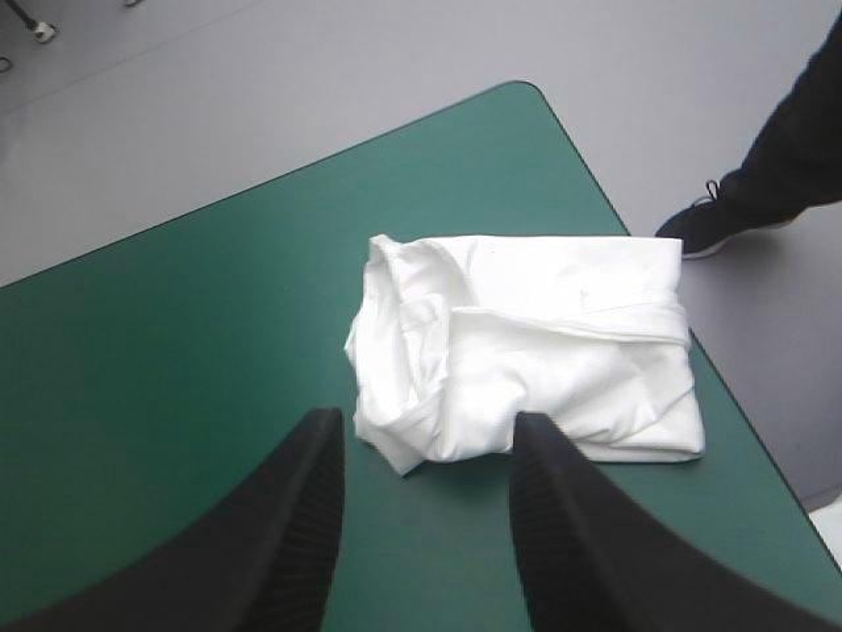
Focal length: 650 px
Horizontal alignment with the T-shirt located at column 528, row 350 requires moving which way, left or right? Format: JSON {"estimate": "right"}
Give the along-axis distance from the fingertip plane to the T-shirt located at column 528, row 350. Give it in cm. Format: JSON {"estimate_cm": 32.6}
